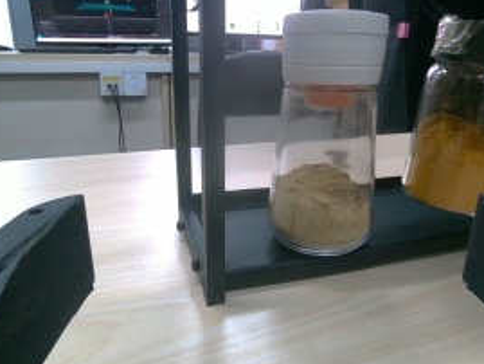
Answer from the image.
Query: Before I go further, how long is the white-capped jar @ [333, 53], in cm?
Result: That's around 15 centimeters.
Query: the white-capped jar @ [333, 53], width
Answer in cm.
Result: Roughly 6 centimeters.
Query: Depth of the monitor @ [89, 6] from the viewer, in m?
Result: It's 1.71 meters away.
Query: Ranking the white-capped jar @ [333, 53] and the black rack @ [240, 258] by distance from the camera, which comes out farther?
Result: Looks like the black rack.
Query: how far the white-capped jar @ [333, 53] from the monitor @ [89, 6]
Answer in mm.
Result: Just about 1794 millimeters.
